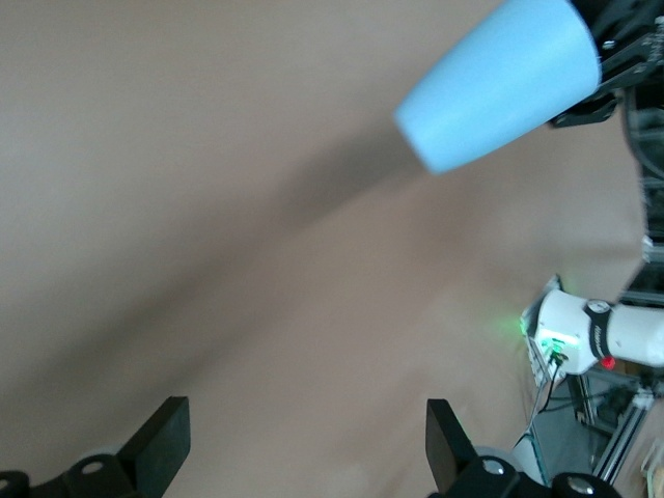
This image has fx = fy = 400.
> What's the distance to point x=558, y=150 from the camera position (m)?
0.953
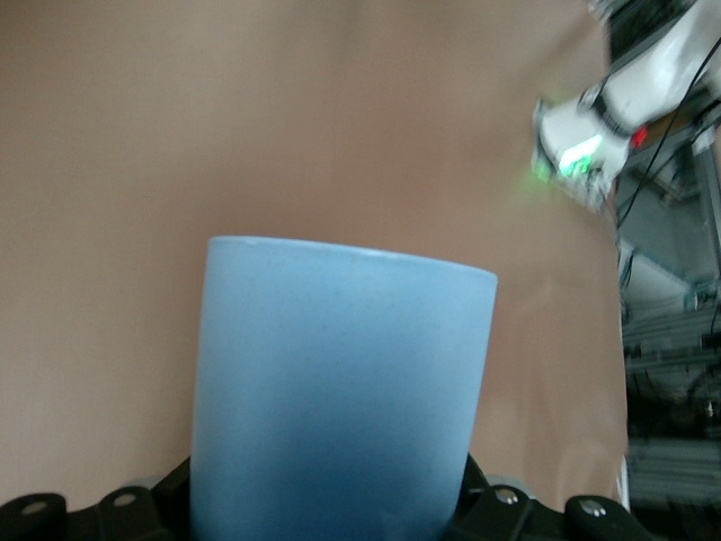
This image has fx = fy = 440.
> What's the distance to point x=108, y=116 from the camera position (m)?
0.494
